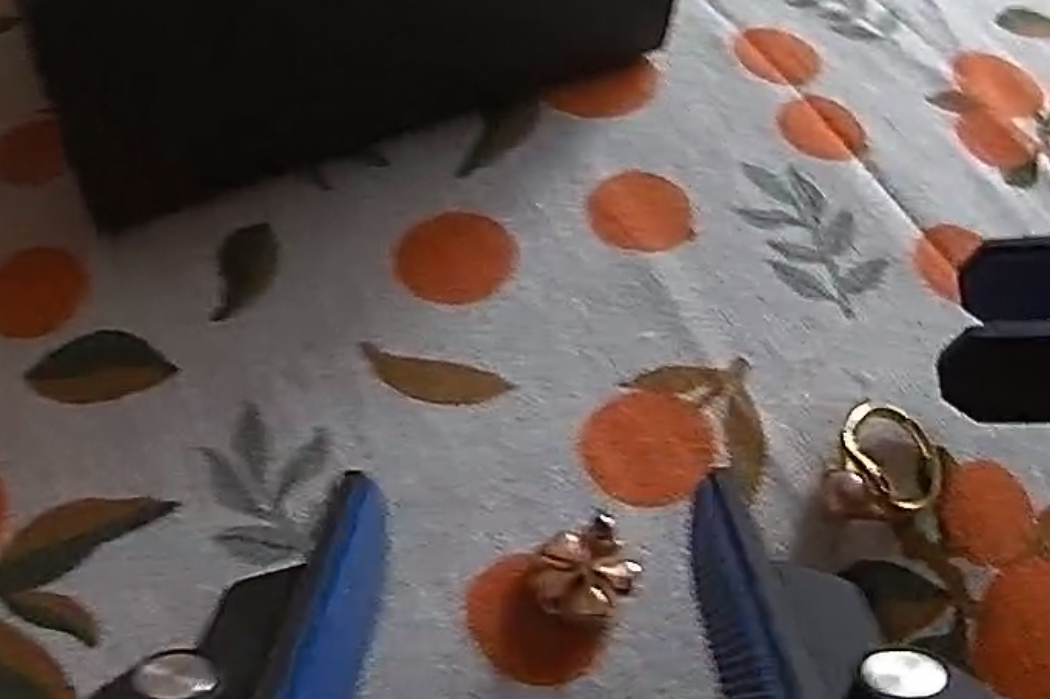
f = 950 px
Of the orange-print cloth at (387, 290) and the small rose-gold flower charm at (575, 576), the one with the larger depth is the orange-print cloth.
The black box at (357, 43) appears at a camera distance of 16 centimeters.
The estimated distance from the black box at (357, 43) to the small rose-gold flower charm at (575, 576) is 10 centimeters.
